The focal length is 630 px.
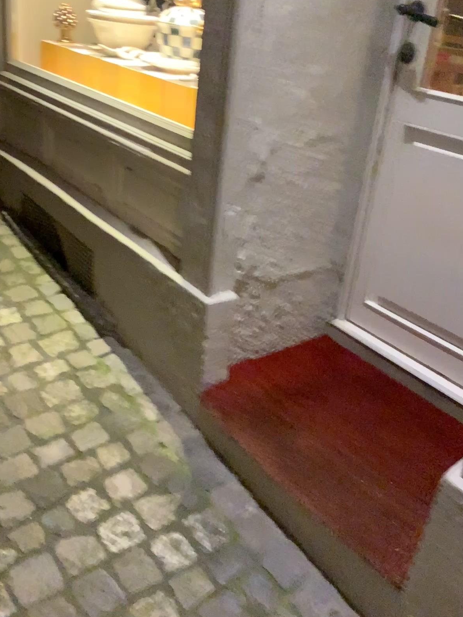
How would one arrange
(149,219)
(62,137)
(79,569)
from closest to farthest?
(79,569)
(149,219)
(62,137)

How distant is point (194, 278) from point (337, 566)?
0.77 m

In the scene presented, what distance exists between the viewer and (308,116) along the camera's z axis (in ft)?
5.24

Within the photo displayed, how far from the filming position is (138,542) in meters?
1.43

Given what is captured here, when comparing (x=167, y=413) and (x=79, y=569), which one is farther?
(x=167, y=413)

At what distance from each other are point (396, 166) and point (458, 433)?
750 mm

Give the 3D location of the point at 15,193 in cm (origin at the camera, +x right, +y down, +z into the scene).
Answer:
(-90, -48, 261)

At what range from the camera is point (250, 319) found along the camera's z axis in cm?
180

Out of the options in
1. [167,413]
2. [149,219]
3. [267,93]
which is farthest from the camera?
[149,219]

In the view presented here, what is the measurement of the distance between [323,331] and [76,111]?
1151 millimetres

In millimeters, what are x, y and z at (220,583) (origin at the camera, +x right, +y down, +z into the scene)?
(-23, 592, 1367)

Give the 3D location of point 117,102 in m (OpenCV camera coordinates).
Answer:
(-0.37, -0.68, 2.04)

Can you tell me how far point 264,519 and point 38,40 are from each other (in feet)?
7.23

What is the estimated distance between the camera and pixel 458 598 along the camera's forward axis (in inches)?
44.2

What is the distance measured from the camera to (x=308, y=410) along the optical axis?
169 centimetres

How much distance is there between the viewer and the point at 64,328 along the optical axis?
6.68 ft

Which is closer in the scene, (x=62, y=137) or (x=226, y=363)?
(x=226, y=363)

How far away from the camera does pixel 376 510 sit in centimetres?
139

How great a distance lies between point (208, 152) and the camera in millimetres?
1511

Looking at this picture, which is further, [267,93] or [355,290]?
[355,290]

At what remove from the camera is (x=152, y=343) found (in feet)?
6.14

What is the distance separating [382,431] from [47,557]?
0.86m

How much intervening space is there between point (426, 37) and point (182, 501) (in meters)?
1.34
